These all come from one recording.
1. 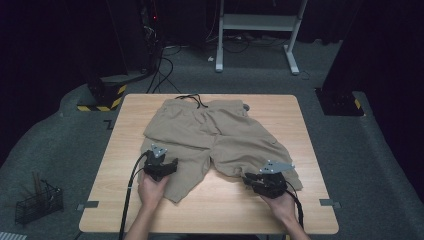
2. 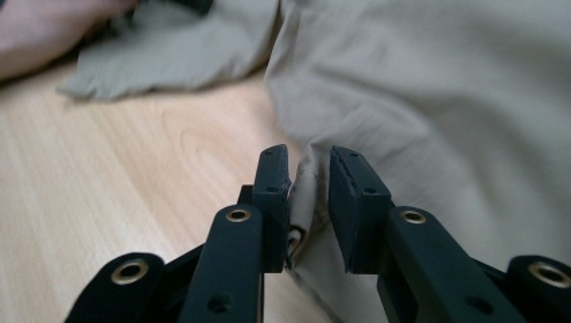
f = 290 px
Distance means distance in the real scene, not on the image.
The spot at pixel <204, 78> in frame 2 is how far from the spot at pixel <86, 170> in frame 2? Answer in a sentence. A string stretched from the spot at pixel <86, 170> in frame 2 to the spot at pixel <204, 78> in frame 2 would measure 11.0 centimetres.
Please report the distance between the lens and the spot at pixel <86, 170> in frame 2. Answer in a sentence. The camera depth at the spot at pixel <86, 170> in frame 2 is 20.5 centimetres.
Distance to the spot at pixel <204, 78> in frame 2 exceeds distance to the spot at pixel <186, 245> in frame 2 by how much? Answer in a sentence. The front-to-back separation from the spot at pixel <186, 245> in frame 2 back to the spot at pixel <204, 78> in frame 2 is 7.5 centimetres.
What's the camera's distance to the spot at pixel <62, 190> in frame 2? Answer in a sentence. Looking through the camera, the spot at pixel <62, 190> in frame 2 is about 19.7 centimetres away.
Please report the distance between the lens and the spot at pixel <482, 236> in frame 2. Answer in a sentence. From where the picture was taken, the spot at pixel <482, 236> in frame 2 is about 15.0 centimetres away.
